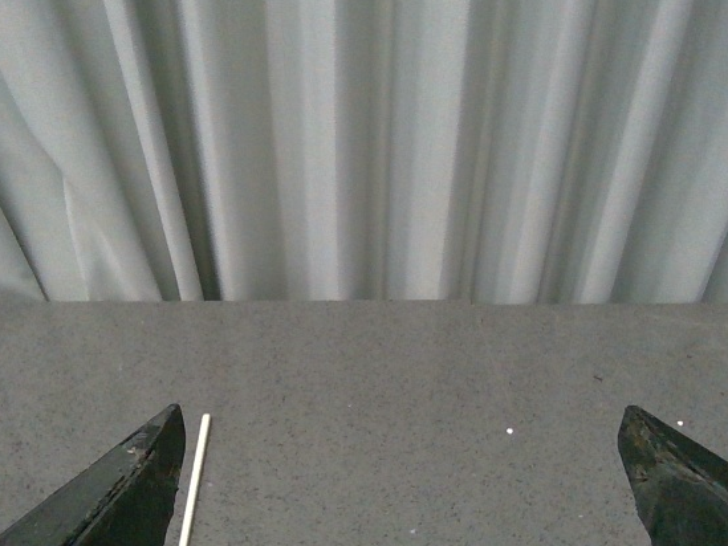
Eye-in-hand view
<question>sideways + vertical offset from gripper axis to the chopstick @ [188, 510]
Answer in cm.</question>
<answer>13.2 centimetres to the left and 27.6 centimetres down</answer>
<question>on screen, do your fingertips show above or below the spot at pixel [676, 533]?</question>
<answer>above</answer>
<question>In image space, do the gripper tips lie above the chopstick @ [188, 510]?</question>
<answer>yes</answer>
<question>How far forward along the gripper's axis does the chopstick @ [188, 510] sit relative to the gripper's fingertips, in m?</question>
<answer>0.195 metres</answer>
